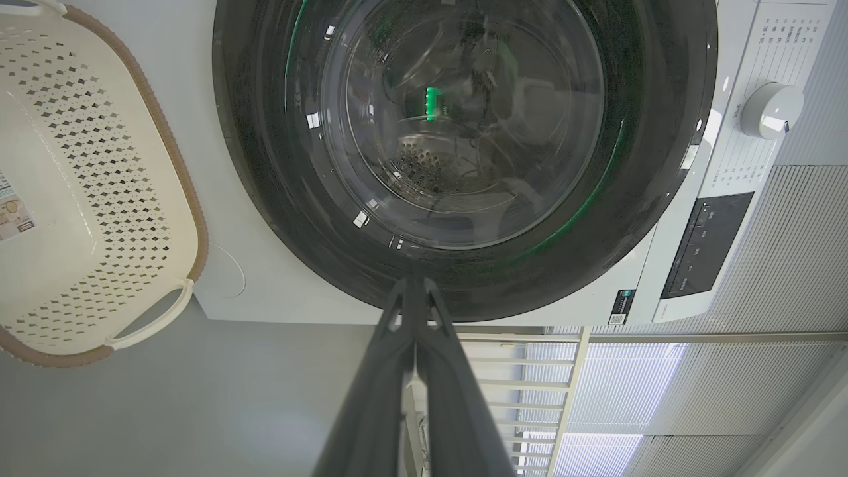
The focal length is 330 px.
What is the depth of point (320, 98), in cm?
32.9
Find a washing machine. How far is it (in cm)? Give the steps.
Location: (478, 141)
Edge pixels: (192, 162), (771, 162)
Span in pixels = 771 - 192 = 579 px
Real span ≈ 62.1 cm
Distance from the camera = focal length × real span / span in pixels = 330 × 62.1 / 579 = 35.4 cm
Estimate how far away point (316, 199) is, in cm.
35.2
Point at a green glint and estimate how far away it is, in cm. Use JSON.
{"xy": [431, 98], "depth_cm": 34.1}
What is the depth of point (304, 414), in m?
0.856
